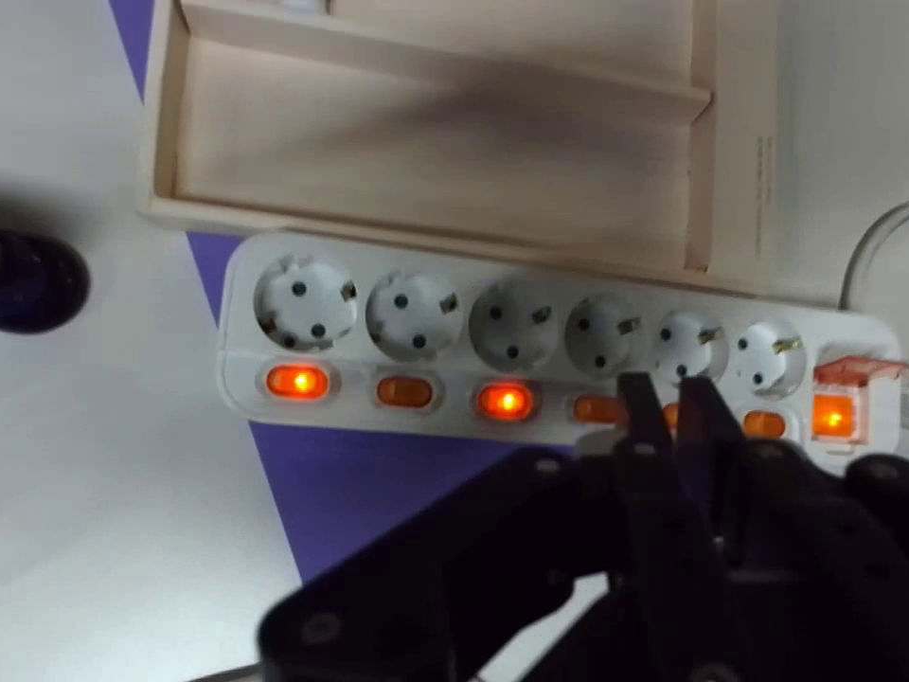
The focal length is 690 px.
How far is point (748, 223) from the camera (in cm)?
34.5
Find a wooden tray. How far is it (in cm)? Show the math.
Location: (526, 131)
Edge pixels: (146, 125), (772, 146)
Size in pixels = √((772 − 146)² + (146 − 125)²) = 626 px
Real size ≈ 28.4 cm
Depth = focal length × real size ÷ size in pixels = 690 × 28.4 ÷ 626 = 31.3 cm
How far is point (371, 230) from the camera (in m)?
0.292
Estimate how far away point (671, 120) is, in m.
0.363
